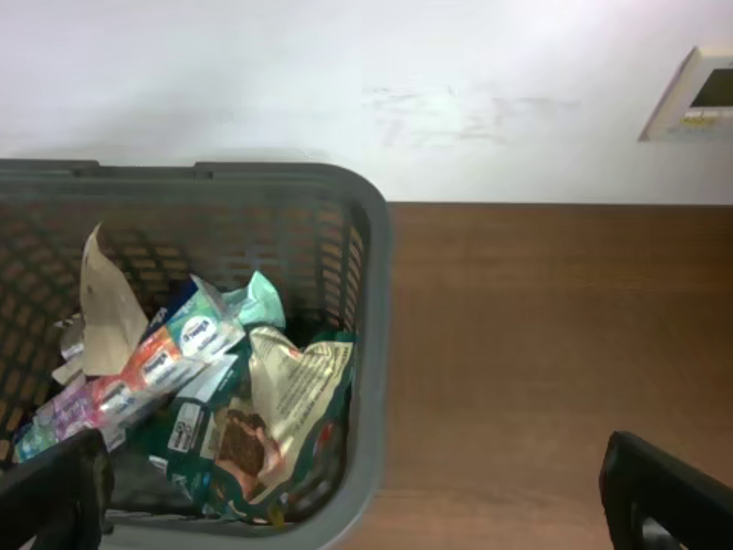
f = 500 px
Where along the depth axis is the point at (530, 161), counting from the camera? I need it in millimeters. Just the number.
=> 687
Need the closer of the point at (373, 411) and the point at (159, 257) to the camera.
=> point at (373, 411)
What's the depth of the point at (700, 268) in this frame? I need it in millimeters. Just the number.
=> 697
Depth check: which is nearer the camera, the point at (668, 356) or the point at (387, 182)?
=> point at (668, 356)
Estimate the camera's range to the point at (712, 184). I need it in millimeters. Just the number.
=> 713
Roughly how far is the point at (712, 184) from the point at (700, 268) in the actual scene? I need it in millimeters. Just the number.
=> 125
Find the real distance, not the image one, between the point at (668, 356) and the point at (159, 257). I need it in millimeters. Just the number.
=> 622
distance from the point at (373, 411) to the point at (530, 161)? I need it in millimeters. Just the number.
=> 492
